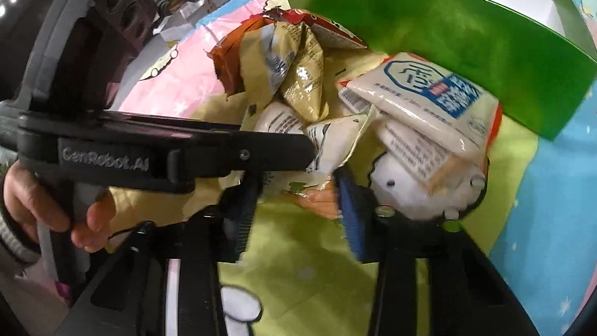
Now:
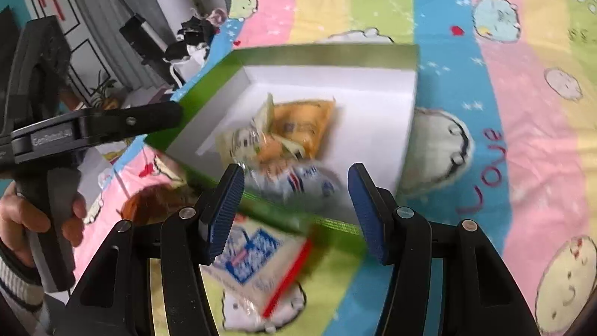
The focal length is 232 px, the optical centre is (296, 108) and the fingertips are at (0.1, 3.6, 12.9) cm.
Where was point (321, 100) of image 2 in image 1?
out of view
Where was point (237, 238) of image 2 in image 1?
[428, 72]
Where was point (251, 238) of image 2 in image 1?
[447, 77]
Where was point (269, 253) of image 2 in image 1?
[472, 97]
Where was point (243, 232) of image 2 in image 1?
[434, 70]
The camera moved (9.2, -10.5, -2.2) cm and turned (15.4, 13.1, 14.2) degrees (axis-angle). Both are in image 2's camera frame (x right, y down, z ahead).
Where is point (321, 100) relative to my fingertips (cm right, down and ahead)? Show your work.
In image 1: out of view, so can't triangulate
Depth ~ 25.7 cm
Right of the camera = (x - centre x) * depth / focal length = (321 - 296) * 25.7 / 232 = 2.8 cm
Down from the camera = (y - centre y) * depth / focal length = (100 - 108) * 25.7 / 232 = -0.9 cm
From the fingertips = (right, down, depth) - fingertips = (2.8, -0.9, 25.7) - (0.1, 3.6, 12.9) = (2.7, -4.5, 12.8) cm
Between the fingers? no
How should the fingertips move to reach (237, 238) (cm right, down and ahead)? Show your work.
In image 1: (428, 72)
Lens distortion: too large to triangulate
Depth ~ 16.2 cm
Right of the camera ~ -4.8 cm
Down from the camera ~ 10.5 cm
From the fingertips = (right, down, depth) - fingertips = (-4.8, 10.5, 16.2) - (0.1, 3.6, 12.9) = (-4.9, 6.9, 3.3) cm
Between the fingers? no
